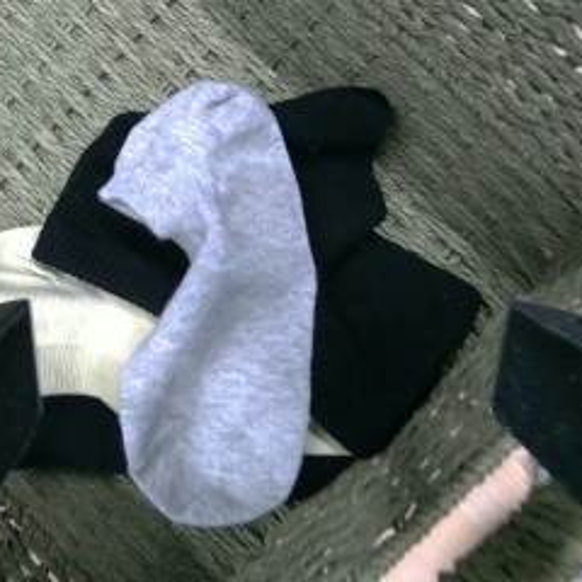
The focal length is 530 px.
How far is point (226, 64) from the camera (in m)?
0.217
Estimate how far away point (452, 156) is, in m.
0.210
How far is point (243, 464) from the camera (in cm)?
18.1
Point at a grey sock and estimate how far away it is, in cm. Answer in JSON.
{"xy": [214, 381], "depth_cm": 18.1}
